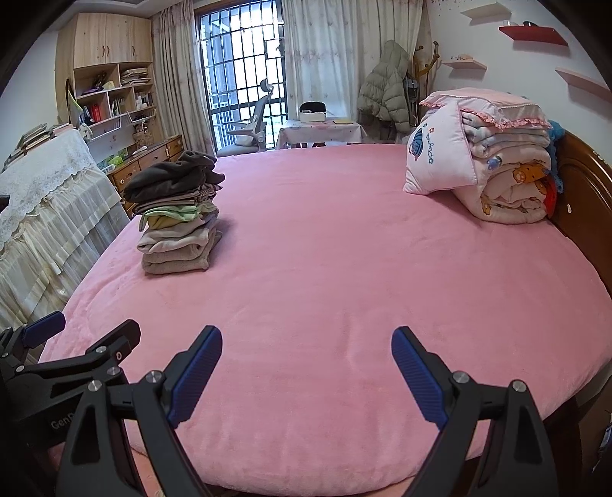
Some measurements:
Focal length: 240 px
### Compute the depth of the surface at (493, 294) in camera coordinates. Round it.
0.46m

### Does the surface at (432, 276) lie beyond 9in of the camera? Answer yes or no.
Yes

